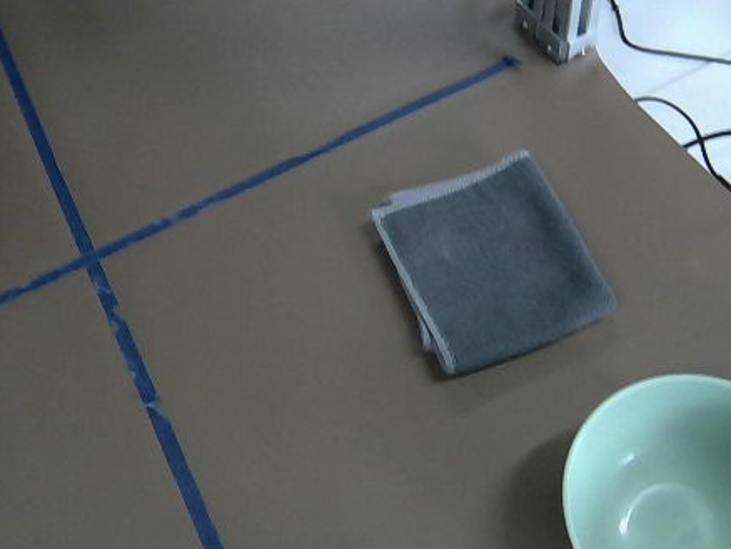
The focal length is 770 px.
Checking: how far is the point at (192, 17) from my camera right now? Its depth is about 67.4 cm.
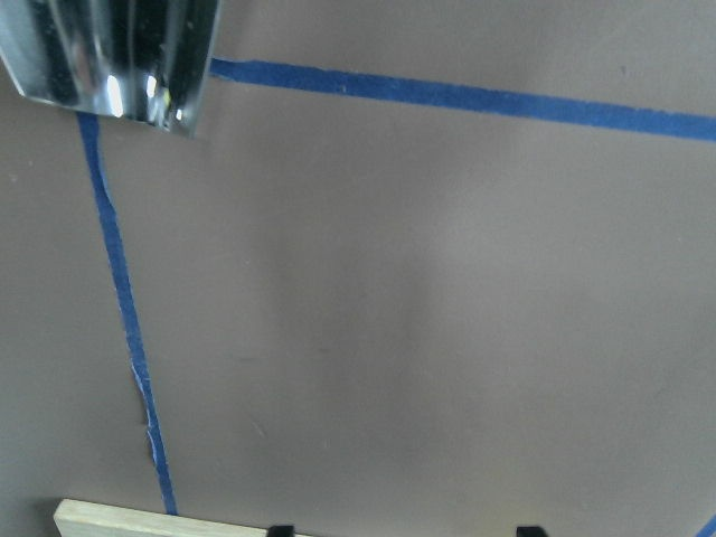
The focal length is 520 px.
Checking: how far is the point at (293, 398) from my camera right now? Its depth is about 33.0 cm.
